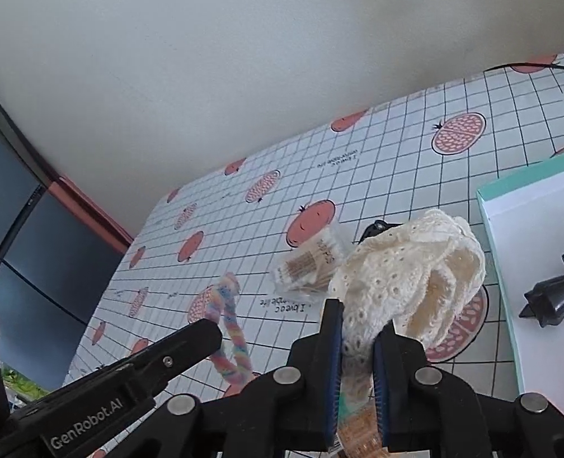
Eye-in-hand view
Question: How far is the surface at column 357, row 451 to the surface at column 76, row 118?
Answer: 128.3 cm

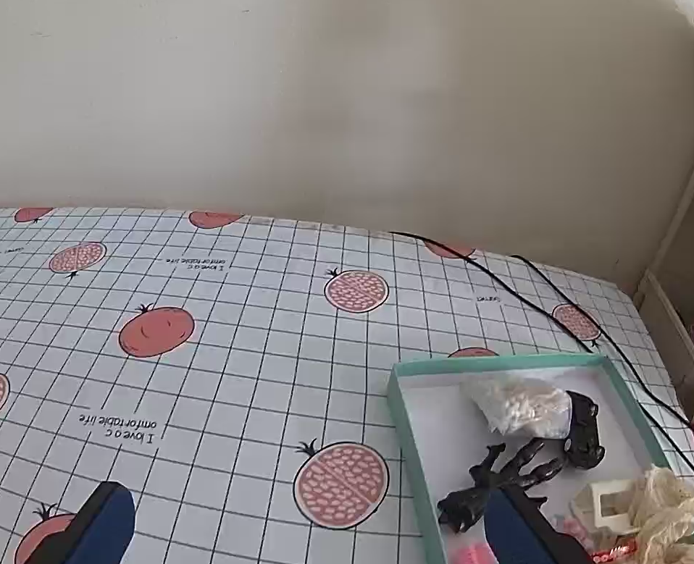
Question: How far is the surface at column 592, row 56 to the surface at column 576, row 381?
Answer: 40.0 cm

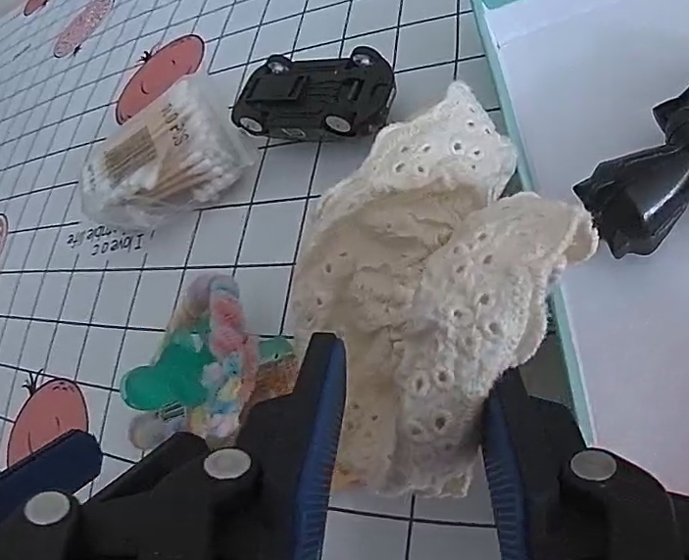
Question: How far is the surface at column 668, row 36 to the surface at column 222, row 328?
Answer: 19.0 cm

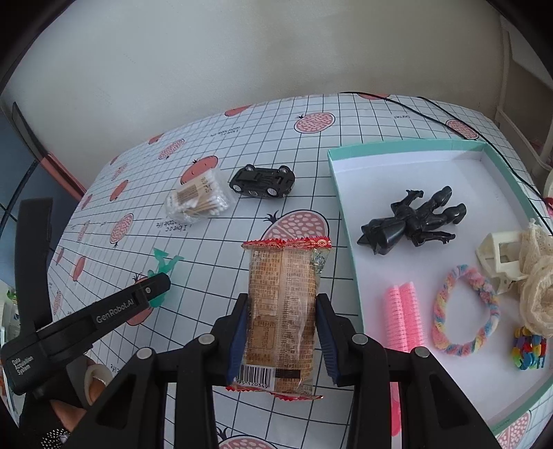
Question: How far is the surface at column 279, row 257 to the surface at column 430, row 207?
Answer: 13.9 cm

